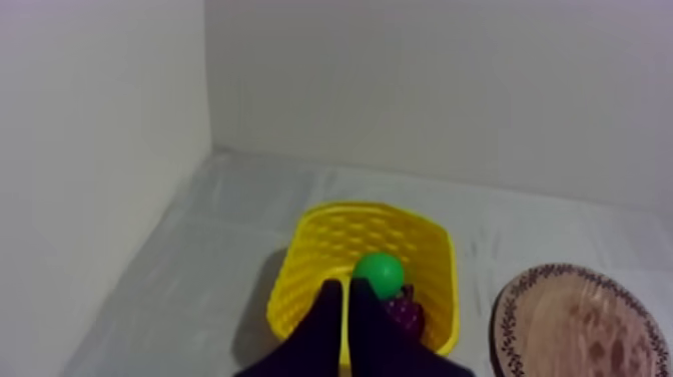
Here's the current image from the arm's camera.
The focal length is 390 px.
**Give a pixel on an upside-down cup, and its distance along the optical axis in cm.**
No upside-down cup visible

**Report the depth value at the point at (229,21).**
Around 64.2 centimetres

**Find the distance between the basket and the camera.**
Around 50.5 centimetres

